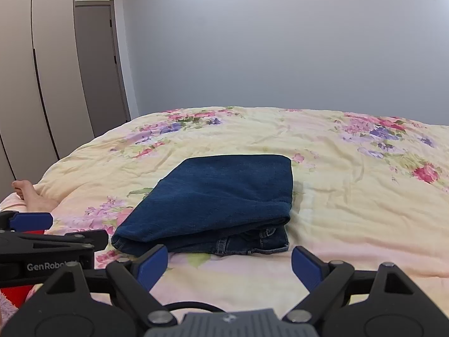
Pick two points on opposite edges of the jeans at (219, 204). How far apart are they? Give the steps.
Real span: about 26.5 cm
Edges: (136, 206), (292, 204)
Span in pixels = sqrt((292 - 136)^2 + (206 - 204)^2) = 156 px
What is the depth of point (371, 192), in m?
0.415
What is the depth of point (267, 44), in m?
1.821
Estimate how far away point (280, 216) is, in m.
0.307
